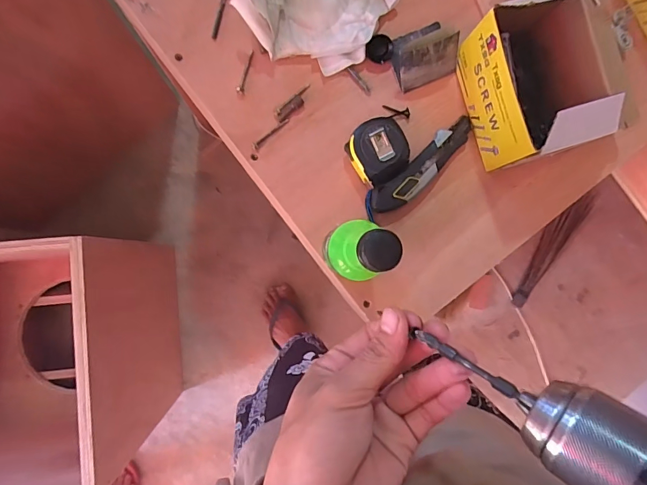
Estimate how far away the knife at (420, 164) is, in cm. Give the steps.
Opposite edges: (372, 211), (470, 124)
True size across the line of sight ≈ 15.3 cm
Size in the image = √((470 - 372)² + (211 - 124)²) = 131 px
Focal length ≈ 420 px
Distance = focal length · true size / size in the image = 420 · 15.3 / 131 = 49.1 cm
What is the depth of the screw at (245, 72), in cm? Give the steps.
Opposite edges: (252, 50), (240, 94)
True size across the line of sight ≈ 5.2 cm
Size in the image = √((252 - 240)² + (94 - 50)²) = 46 px
Distance = focal length · true size / size in the image = 420 · 5.2 / 46 = 47.5 cm
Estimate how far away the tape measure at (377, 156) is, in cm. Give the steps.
Opposite edges: (363, 122), (393, 178)
True size across the line of sight ≈ 7.2 cm
Size in the image = √((393 - 363)² + (178 - 122)²) = 64 px
Distance = focal length · true size / size in the image = 420 · 7.2 / 64 = 47.2 cm
